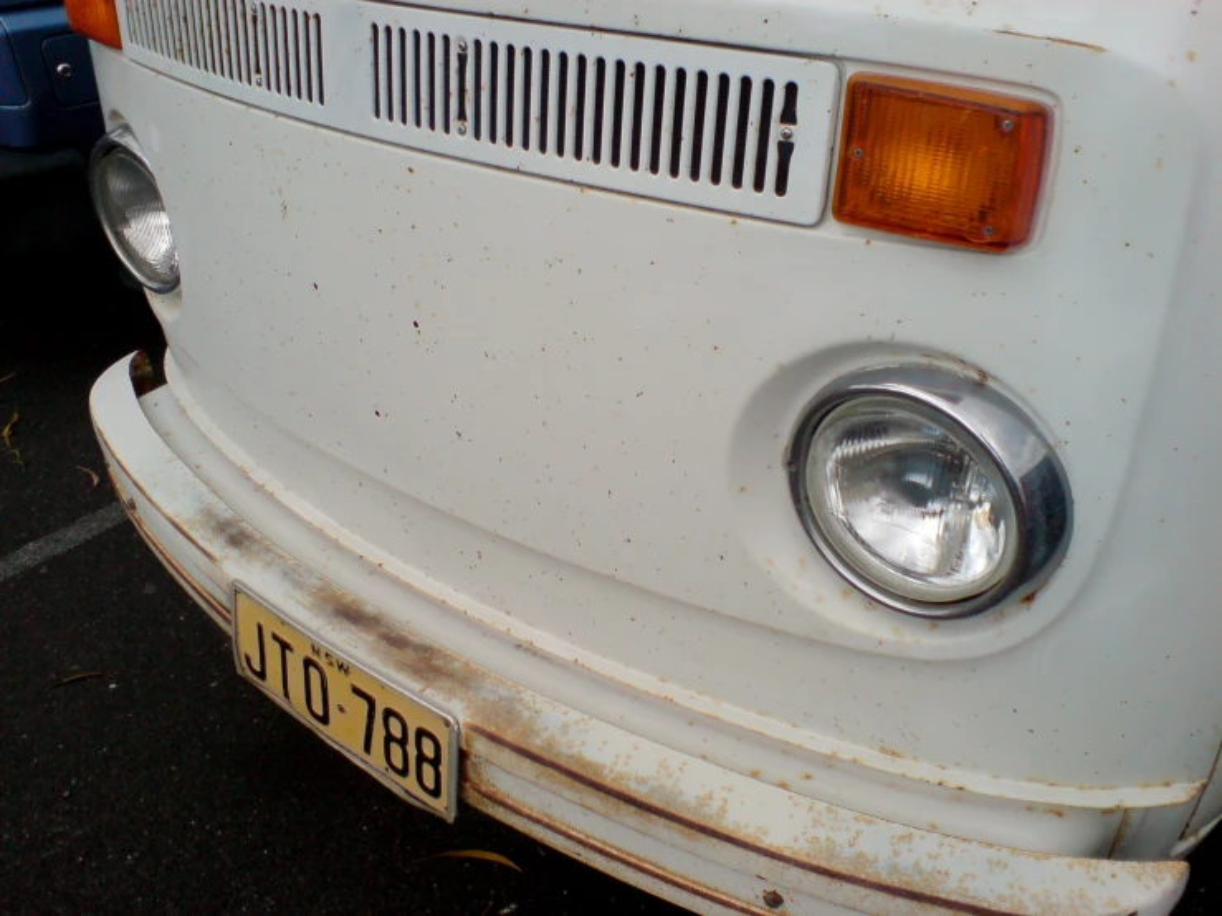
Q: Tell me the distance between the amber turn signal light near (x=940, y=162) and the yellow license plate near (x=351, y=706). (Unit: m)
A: 0.79 m
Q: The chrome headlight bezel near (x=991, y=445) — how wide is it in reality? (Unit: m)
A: 0.22 m
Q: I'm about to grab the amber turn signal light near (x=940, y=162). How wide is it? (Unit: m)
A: 0.15 m
